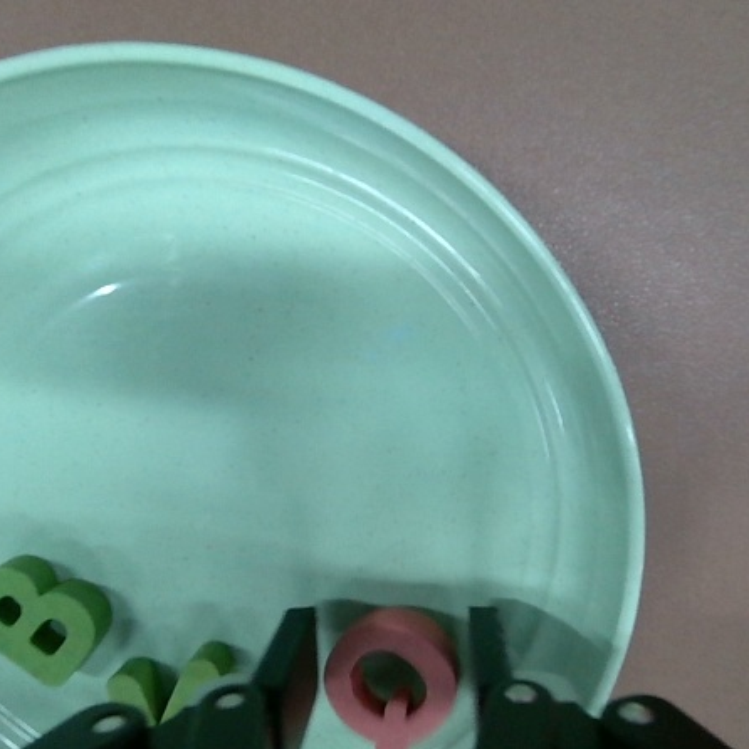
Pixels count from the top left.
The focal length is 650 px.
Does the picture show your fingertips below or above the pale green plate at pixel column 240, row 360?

below

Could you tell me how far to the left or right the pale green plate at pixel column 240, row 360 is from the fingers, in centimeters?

left: 3.4

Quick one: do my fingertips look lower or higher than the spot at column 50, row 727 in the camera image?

higher

